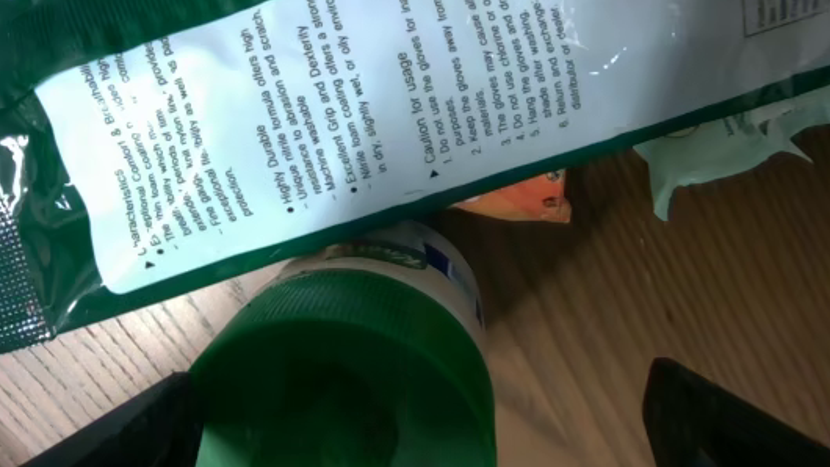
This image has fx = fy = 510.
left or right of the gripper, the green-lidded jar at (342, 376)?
Going by the photo, left.
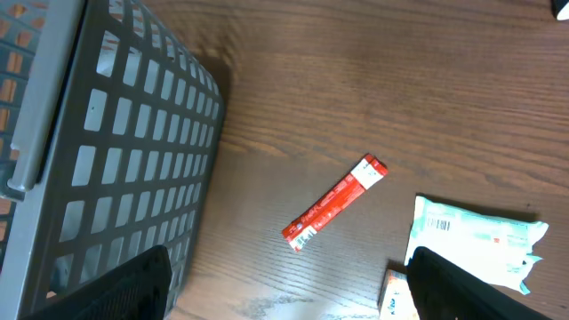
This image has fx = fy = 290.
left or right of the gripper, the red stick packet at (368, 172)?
Going by the photo, right.
